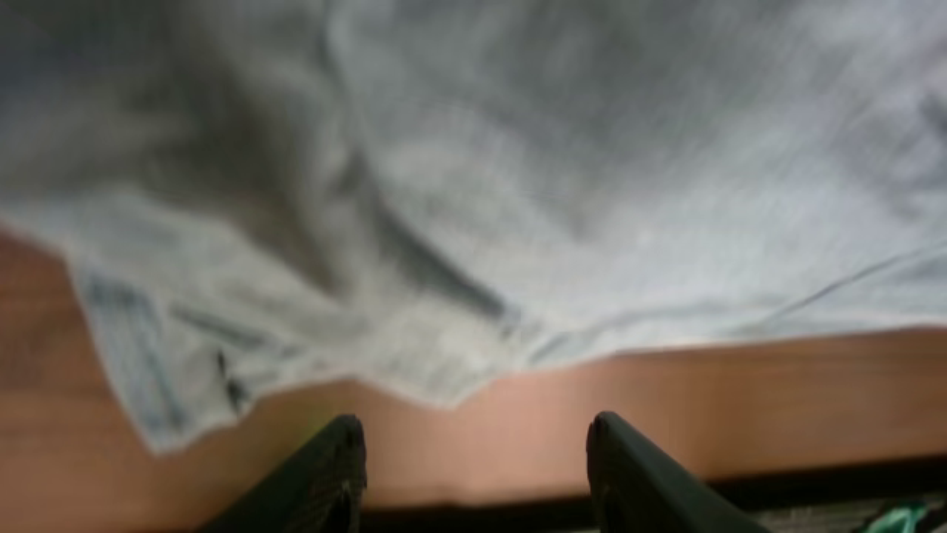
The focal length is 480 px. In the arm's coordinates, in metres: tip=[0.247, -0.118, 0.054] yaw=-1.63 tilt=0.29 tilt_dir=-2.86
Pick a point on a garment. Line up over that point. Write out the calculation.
Garment: pixel (425, 197)
Spot straight below the gripper: (453, 243)
Gap right in the image ≈ -0.008 m
Gap up in the image ≈ 0.015 m
Image right, in the arm's axes = (cos(yaw), sin(yaw)) = (cos(-1.63), sin(-1.63)) = (-0.059, -0.998)
Image up, in the arm's axes = (-sin(yaw), cos(yaw)) = (0.998, -0.059)
Move = gap right * image right + gap up * image up = -0.008 * (-0.059, -0.998) + 0.015 * (0.998, -0.059) = (0.015, 0.007) m
New position = tip + move = (0.247, -0.118) + (0.015, 0.007) = (0.262, -0.111) m
Distance to move = sqrt(0.015^2 + 0.007^2) = 0.017 m
Lined up before moving (within 0.02 m)? 0.017 < 0.02, so yes
